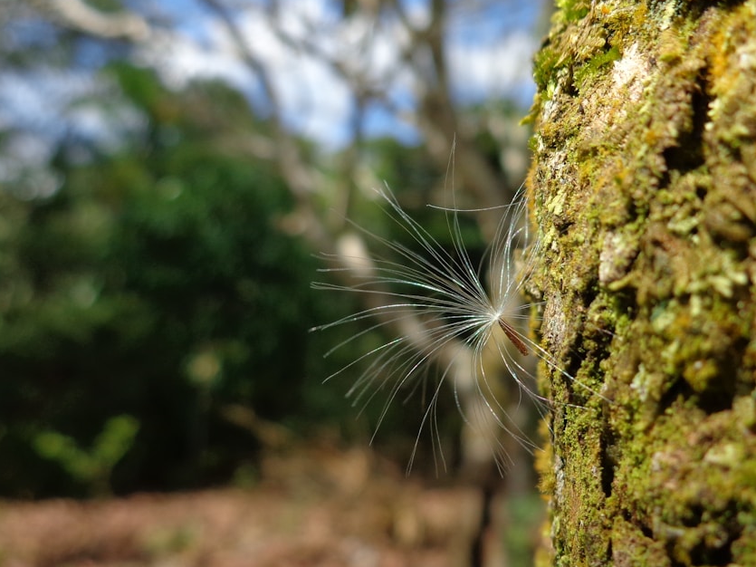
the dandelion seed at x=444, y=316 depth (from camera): 10.0 cm
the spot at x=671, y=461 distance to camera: 7.5 cm
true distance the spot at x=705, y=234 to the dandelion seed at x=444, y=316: 3.6 cm
